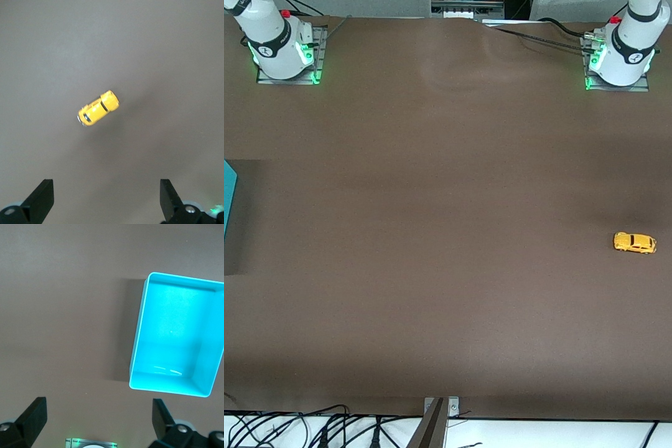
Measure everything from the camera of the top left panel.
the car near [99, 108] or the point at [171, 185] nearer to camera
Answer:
the point at [171, 185]
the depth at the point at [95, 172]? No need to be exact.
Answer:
around 506 millimetres
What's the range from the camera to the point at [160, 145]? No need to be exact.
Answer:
around 510 millimetres
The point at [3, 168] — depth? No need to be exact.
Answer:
around 478 millimetres
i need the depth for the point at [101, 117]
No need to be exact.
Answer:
around 456 millimetres
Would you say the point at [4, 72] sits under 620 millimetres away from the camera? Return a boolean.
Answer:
true
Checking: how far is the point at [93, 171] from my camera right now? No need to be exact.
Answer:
around 505 millimetres
